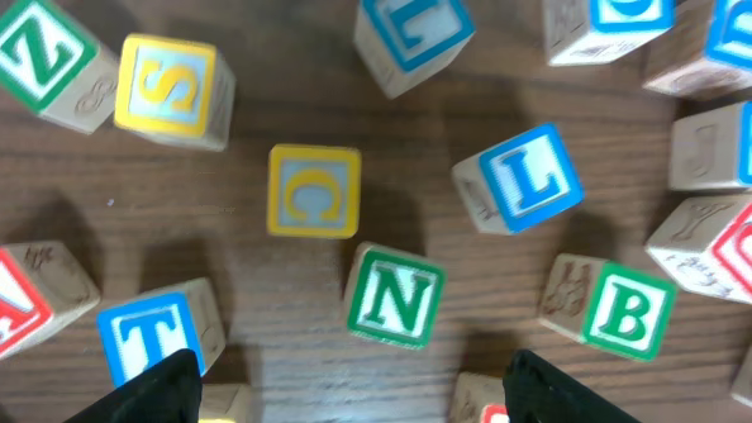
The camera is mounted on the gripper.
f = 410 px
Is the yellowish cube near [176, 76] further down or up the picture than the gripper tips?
Up

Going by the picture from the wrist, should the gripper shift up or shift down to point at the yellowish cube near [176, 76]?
Up

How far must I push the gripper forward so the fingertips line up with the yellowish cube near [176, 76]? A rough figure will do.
Approx. 71 millimetres

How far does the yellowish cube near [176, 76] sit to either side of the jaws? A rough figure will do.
Left: 56 millimetres

